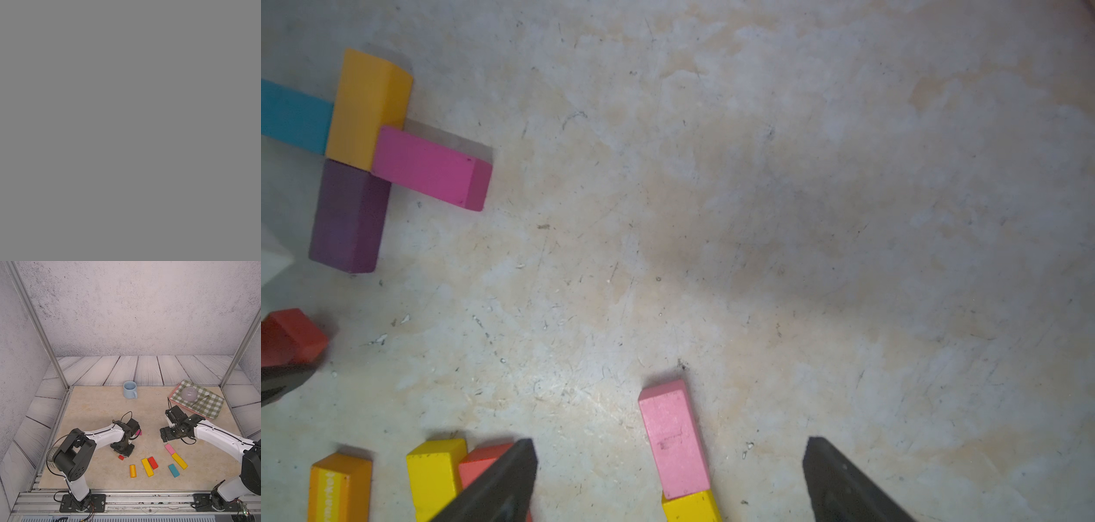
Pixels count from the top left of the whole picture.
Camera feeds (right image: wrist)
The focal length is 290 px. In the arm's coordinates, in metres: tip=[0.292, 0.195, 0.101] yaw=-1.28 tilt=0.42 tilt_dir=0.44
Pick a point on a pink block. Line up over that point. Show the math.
Pink block: at (675, 442)
Where the gripper would land: (684, 352)
Error right in the image ≈ -0.004 m
Error up in the image ≈ -0.046 m
Image right, in the arm's axes = (cos(yaw), sin(yaw)) = (cos(-1.28), sin(-1.28)) = (0.287, -0.958)
Image up, in the arm's axes = (-sin(yaw), cos(yaw)) = (0.958, 0.287)
Move = error right · image right + error up · image up = -0.004 · (0.287, -0.958) + (-0.046) · (0.958, 0.287) = (-0.045, -0.009) m
Goal = tip + move = (0.292, 0.195) + (-0.045, -0.009) = (0.247, 0.186) m
Distance to move = √((-0.045)² + (-0.009)²) = 0.046 m
Lined up before moving (within 0.02 m)? 0.046 ≥ 0.02, so no
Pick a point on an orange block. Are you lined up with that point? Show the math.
Orange block: at (368, 107)
Where the gripper would land: (684, 352)
Error right in the image ≈ -0.177 m
Error up in the image ≈ 0.131 m
Image right, in the arm's axes = (cos(yaw), sin(yaw)) = (cos(-1.28), sin(-1.28)) = (0.287, -0.958)
Image up, in the arm's axes = (-sin(yaw), cos(yaw)) = (0.958, 0.287)
Move = error right · image right + error up · image up = -0.177 · (0.287, -0.958) + 0.131 · (0.958, 0.287) = (0.075, 0.207) m
Goal = tip + move = (0.292, 0.195) + (0.075, 0.207) = (0.367, 0.402) m
Distance to move = √(0.075² + 0.207²) = 0.220 m
Lined up (within 0.02 m)? 0.220 ≥ 0.02, so no
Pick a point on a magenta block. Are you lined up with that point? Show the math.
Magenta block: at (431, 165)
Where the gripper would land: (684, 352)
Error right in the image ≈ -0.143 m
Error up in the image ≈ 0.101 m
Image right, in the arm's axes = (cos(yaw), sin(yaw)) = (cos(-1.28), sin(-1.28)) = (0.287, -0.958)
Image up, in the arm's axes = (-sin(yaw), cos(yaw)) = (0.958, 0.287)
Move = error right · image right + error up · image up = -0.143 · (0.287, -0.958) + 0.101 · (0.958, 0.287) = (0.056, 0.166) m
Goal = tip + move = (0.292, 0.195) + (0.056, 0.166) = (0.348, 0.361) m
Distance to move = √(0.056² + 0.166²) = 0.175 m
Lined up (within 0.02 m)? 0.175 ≥ 0.02, so no
